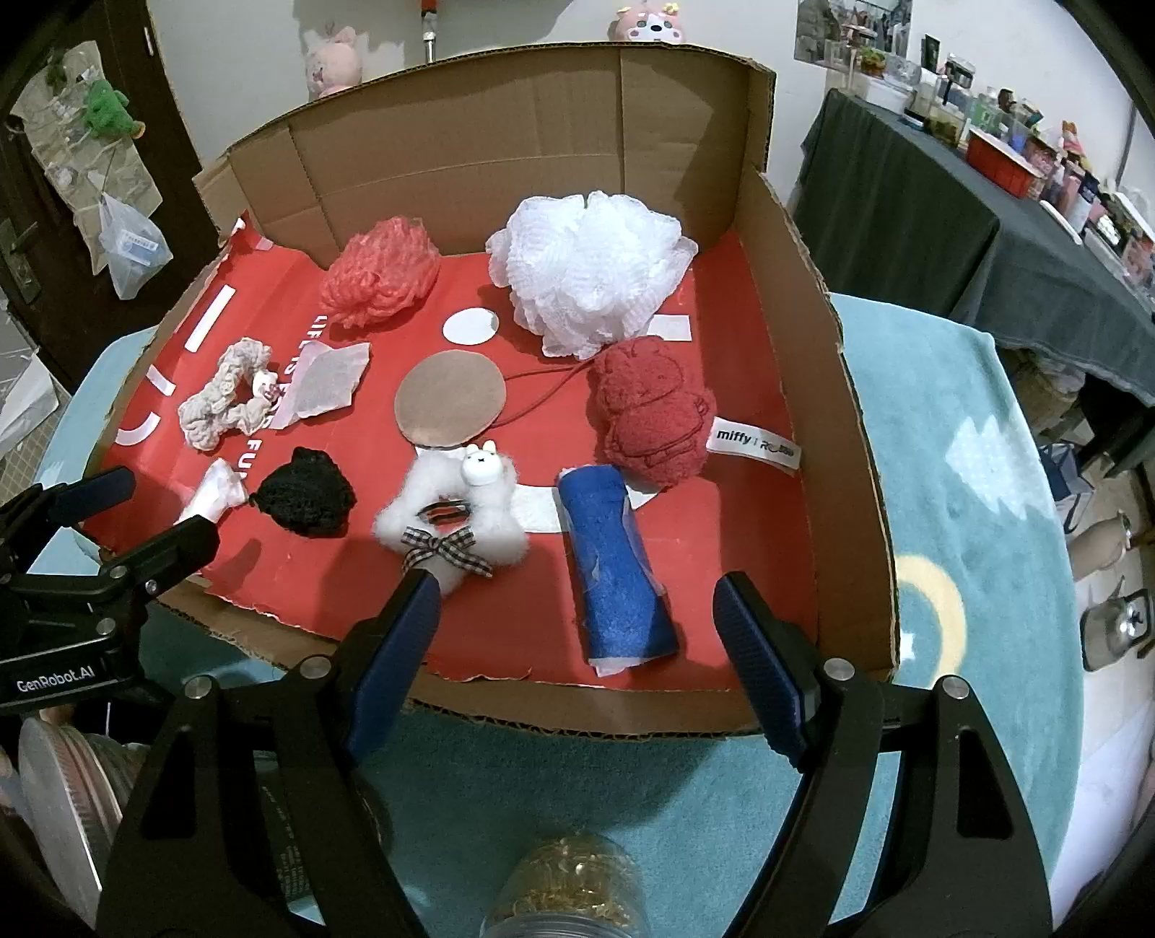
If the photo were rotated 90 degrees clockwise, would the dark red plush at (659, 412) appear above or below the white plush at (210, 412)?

Below

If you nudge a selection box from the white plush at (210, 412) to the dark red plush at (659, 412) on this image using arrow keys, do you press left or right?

Right

